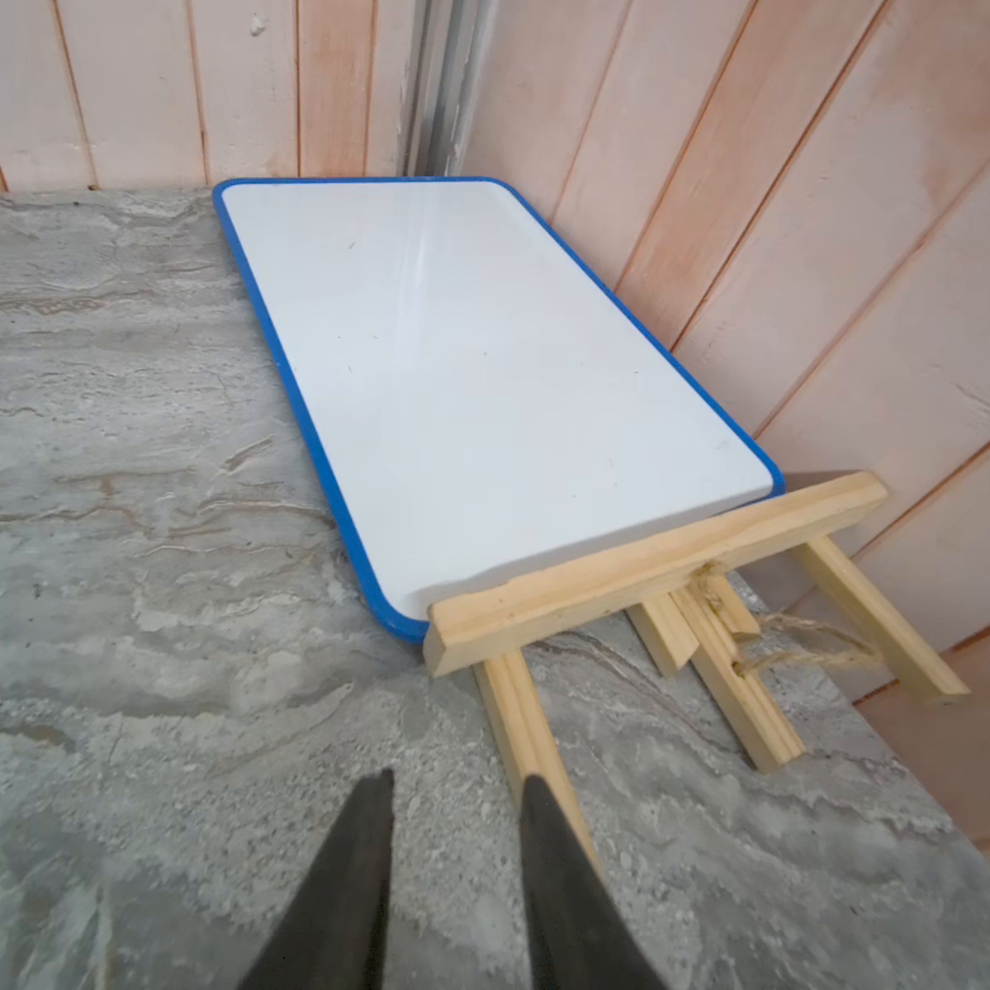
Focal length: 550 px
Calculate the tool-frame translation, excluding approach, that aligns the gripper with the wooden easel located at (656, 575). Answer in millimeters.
Right by 70 millimeters, then down by 26 millimeters.

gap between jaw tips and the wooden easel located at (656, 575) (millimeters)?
126 millimeters.

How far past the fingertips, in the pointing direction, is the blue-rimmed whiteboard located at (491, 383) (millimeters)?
205 millimeters.

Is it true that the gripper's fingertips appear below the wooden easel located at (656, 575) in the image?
Yes.

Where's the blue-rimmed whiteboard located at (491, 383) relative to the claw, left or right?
Right.

